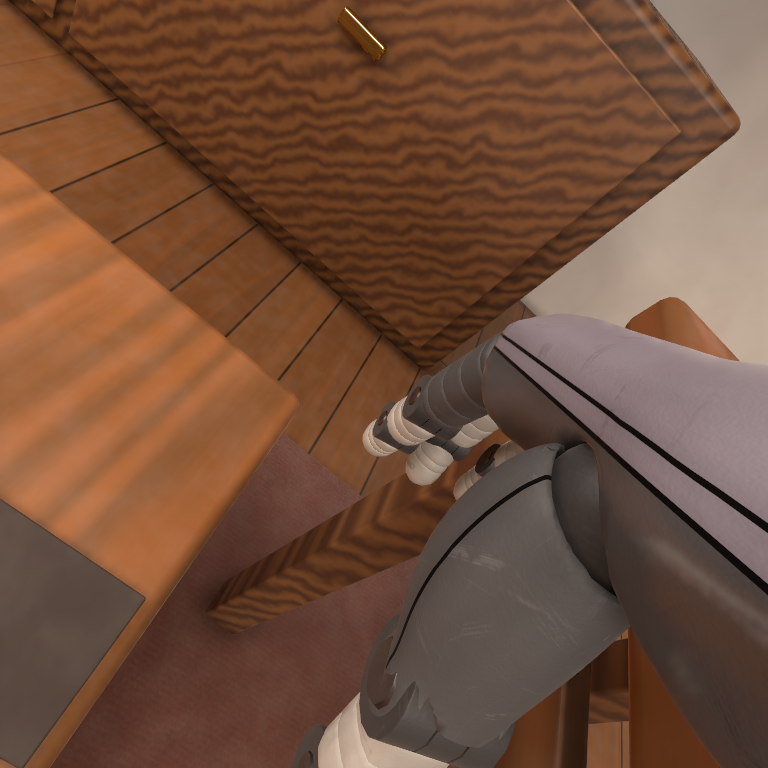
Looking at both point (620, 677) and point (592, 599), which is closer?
point (592, 599)

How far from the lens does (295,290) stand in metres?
1.31

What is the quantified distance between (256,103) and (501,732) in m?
1.26

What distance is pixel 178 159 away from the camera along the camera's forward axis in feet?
4.21

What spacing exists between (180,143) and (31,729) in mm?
1252

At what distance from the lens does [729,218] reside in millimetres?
1650

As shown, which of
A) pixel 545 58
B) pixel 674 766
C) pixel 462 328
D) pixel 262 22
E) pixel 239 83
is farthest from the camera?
pixel 462 328

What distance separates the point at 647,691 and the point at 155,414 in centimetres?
40.5

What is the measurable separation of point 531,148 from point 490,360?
3.365ft

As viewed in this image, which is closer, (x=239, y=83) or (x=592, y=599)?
(x=592, y=599)

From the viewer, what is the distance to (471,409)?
145 mm

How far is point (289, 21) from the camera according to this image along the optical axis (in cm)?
101.5

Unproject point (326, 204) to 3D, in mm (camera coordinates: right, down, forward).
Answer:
(-131, -410, 1221)

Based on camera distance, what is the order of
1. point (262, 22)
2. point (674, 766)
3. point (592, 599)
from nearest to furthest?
point (592, 599)
point (674, 766)
point (262, 22)

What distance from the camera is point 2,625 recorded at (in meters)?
0.33

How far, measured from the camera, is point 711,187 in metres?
1.62

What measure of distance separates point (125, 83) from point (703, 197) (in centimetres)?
162.3

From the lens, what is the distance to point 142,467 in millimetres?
431

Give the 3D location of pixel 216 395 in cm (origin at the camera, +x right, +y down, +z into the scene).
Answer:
(-15.8, 1.1, 50.5)

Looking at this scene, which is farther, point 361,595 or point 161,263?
point 161,263

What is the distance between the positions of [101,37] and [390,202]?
717mm

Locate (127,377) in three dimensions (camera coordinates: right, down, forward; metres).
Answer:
(-0.221, -0.006, 0.460)

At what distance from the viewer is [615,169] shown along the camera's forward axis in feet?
3.24
